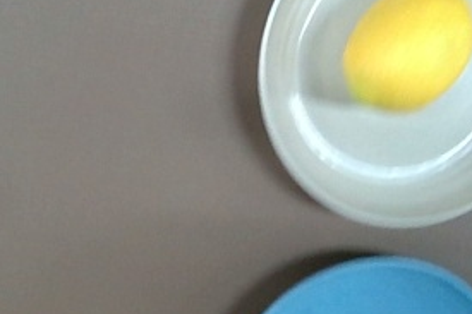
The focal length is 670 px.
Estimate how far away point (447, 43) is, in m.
0.357
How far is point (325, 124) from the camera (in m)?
0.413
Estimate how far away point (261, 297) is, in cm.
44.0
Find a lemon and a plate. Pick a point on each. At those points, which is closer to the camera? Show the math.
Lemon: pixel (409, 47), depth ≈ 35.8 cm
Plate: pixel (421, 167), depth ≈ 42.6 cm
Compare the depths: 35.8 < 42.6
Closer: lemon
